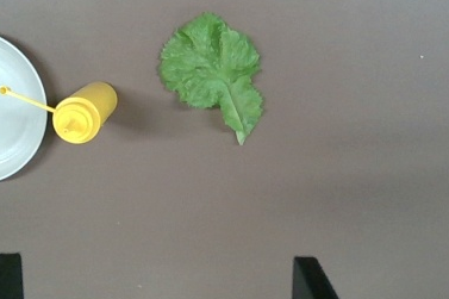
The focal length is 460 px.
**Question:** How far does the lettuce sit to either side of the jaws? I need it in cm.
**Answer:** Around 4.1 centimeters right.

**Question:** how much further does the gripper need to advance to be level with the lettuce
I need it in cm.
**Answer:** About 41.8 centimeters, forward only.

**Question:** From the wrist camera's point of view, how high or low is the lettuce relative to the gripper's aim? I need it in cm.
**Answer:** I'd say 5.2 centimeters up.

